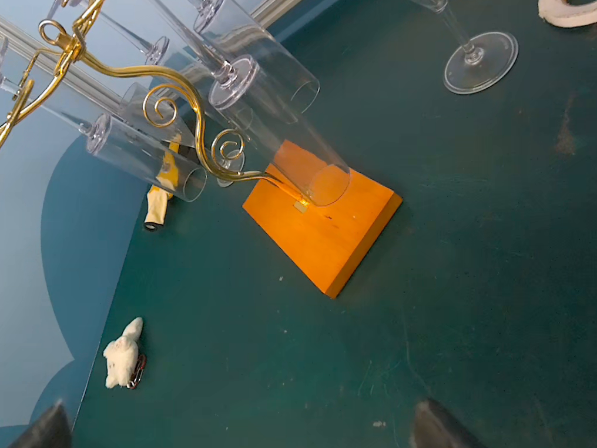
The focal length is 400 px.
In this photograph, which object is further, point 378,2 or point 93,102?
point 93,102

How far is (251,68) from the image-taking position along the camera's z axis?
0.272 meters

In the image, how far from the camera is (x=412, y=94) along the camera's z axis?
47.2 cm

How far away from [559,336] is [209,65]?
0.978 feet

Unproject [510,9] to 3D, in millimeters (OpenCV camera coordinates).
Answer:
(209, -205, 429)

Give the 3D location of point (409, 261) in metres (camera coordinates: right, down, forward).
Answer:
(0.099, 0.031, 0.396)

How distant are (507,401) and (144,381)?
0.505m

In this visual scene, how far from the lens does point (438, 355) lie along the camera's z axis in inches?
13.77

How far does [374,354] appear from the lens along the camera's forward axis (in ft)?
1.262

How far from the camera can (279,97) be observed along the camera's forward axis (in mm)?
293

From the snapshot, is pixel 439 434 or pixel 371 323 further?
pixel 371 323

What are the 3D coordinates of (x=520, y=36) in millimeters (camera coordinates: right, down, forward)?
(207, -170, 411)

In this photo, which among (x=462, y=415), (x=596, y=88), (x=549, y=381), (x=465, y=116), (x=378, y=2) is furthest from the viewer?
(x=378, y=2)

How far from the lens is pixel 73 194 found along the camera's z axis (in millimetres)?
837

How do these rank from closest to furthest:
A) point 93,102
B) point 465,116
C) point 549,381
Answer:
point 549,381 < point 465,116 < point 93,102

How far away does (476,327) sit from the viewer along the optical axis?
34.0 cm

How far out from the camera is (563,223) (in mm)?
330

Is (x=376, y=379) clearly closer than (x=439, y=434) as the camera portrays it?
No

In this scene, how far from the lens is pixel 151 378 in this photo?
1.964 ft

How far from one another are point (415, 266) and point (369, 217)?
6.2 centimetres

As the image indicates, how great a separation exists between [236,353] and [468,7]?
0.464 m

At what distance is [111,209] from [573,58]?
2.873ft

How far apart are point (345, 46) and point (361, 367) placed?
1.390 ft
